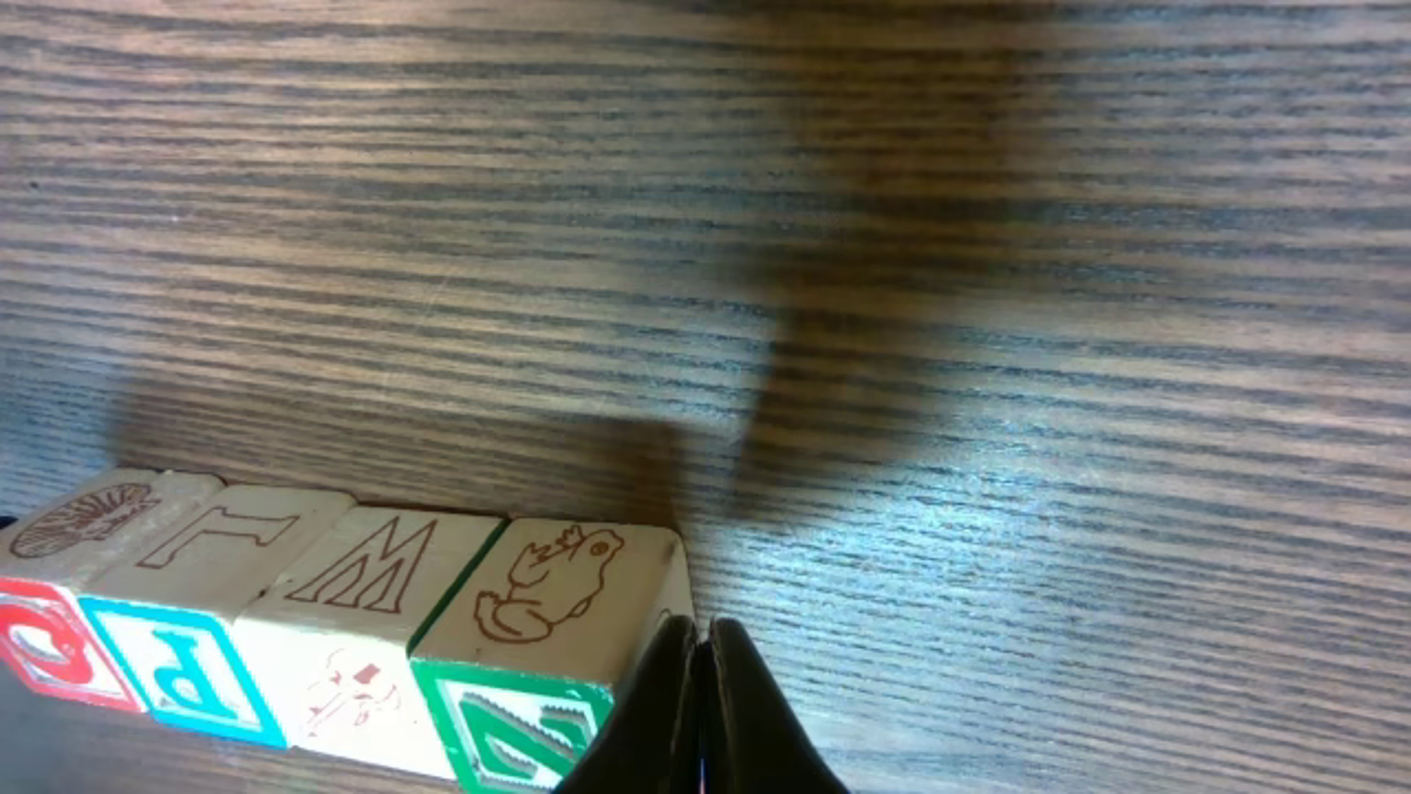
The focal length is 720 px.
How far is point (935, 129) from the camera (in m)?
0.076
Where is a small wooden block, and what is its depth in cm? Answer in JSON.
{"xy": [91, 526], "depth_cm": 12.3}
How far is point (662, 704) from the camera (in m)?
0.069
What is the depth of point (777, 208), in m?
0.084
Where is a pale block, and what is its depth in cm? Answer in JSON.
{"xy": [340, 616], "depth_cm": 10.1}
